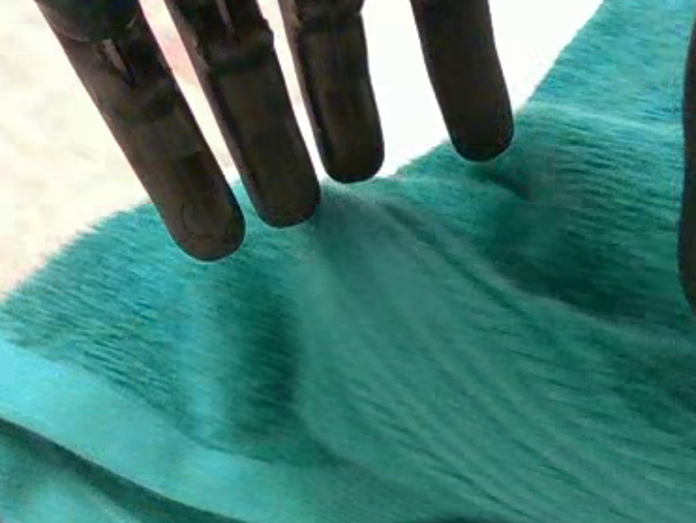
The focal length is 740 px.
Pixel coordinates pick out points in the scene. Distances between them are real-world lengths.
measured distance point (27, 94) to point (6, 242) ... 4.5in
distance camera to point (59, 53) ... 24.1in
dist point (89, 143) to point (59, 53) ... 2.8in
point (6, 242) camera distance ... 23.9in
